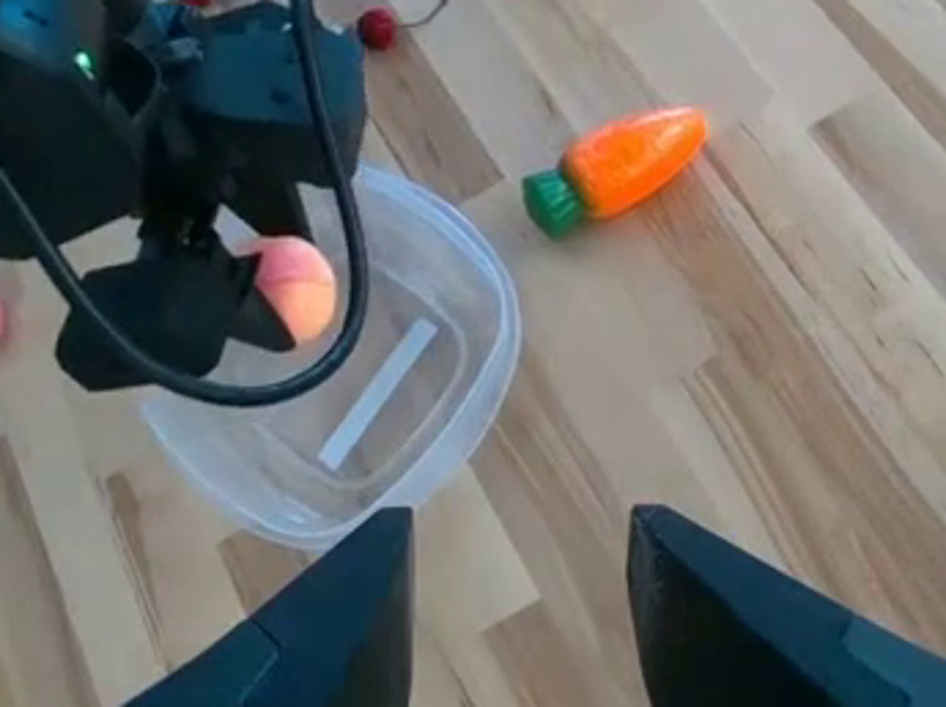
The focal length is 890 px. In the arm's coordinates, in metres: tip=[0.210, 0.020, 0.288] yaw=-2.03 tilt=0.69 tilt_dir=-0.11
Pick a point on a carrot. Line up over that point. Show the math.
Carrot: pixel (629, 157)
Where the gripper would land: (658, 625)
Error right in the picture ≈ 0.002 m
Error up in the picture ≈ 0.213 m
Picture right, in the arm's axes = (cos(yaw), sin(yaw)) = (cos(-2.03), sin(-2.03)) = (-0.443, -0.896)
Picture up, in the arm's axes = (-sin(yaw), cos(yaw)) = (0.896, -0.443)
Move = error right × picture right + error up × picture up = 0.002 × (-0.443, -0.896) + 0.213 × (0.896, -0.443) = (0.190, -0.096) m
Target = tip + move = (0.210, 0.020) + (0.190, -0.096) = (0.400, -0.076) m
Length of the move = √(0.190² + (-0.096)²) = 0.213 m
Lined up before the move (within 0.02 m)? 0.213 ≥ 0.02, so no
